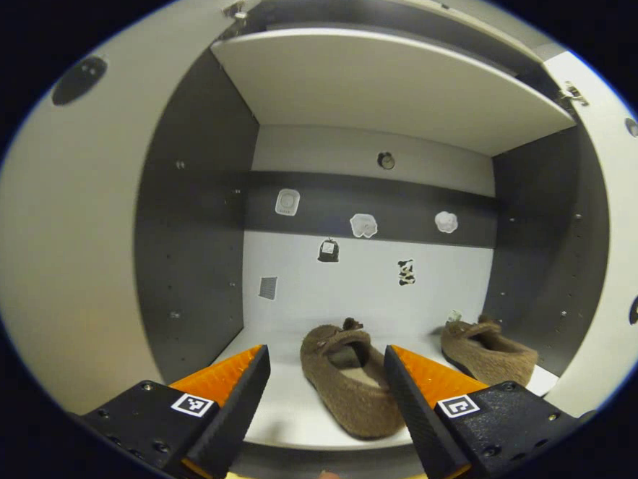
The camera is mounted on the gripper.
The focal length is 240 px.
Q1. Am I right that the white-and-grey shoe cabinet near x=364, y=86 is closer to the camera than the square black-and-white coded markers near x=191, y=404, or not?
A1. No.

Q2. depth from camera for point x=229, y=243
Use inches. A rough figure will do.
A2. 13in.

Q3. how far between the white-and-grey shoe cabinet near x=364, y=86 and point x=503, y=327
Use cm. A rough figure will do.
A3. 51cm.

